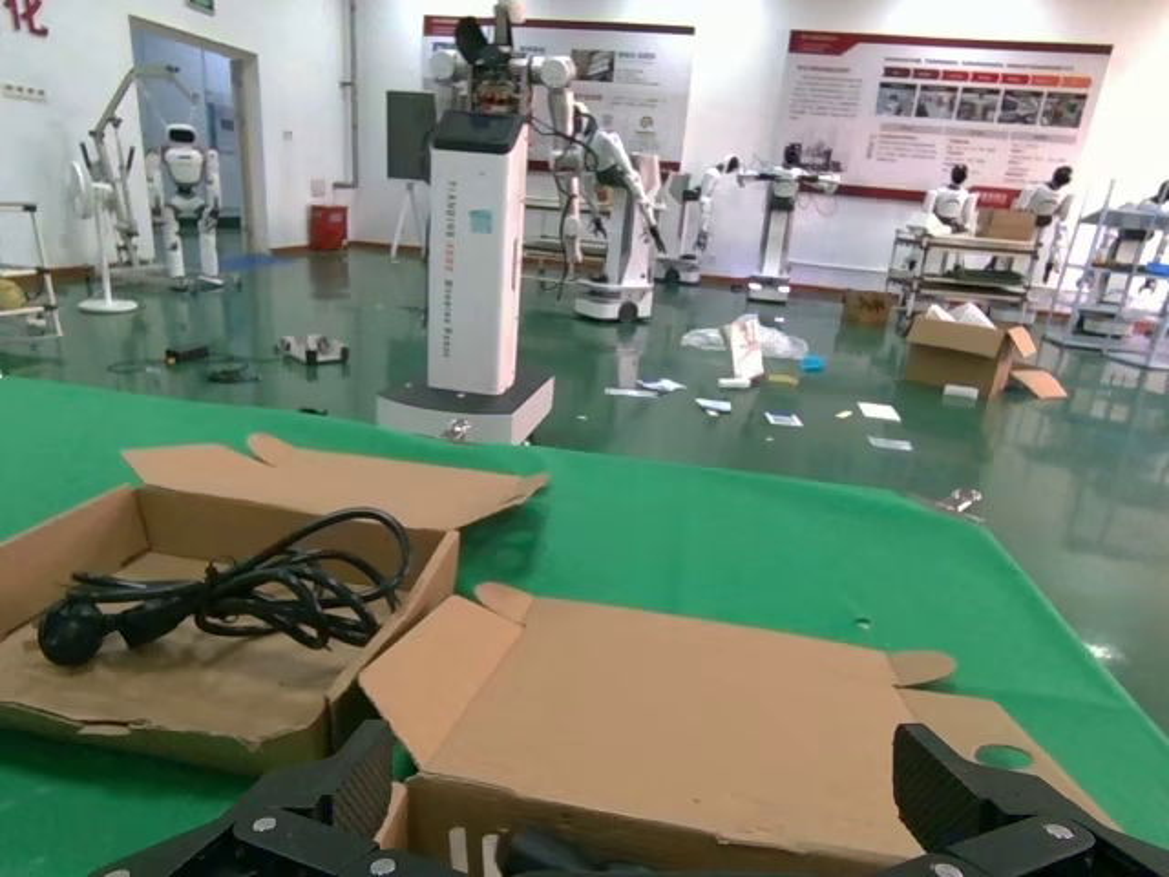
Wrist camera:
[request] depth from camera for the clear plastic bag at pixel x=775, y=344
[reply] The depth of the clear plastic bag at pixel x=775, y=344 is 489.5 centimetres.
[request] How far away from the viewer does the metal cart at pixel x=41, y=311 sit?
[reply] In this image, the depth of the metal cart at pixel x=41, y=311 is roughly 405.4 centimetres.
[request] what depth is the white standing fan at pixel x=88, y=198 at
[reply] In camera coordinates, the white standing fan at pixel x=88, y=198 has a depth of 489.9 centimetres.
